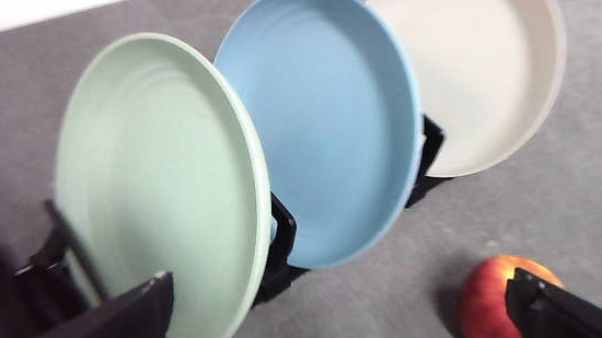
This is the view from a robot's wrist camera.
Assuming grippers parked at each side edge of the image and the closer one picks things up, will the right gripper pick up the red apple? Answer: yes
Starting from the middle of the photo, should the arm slide left or right to avoid the red apple? Answer: left
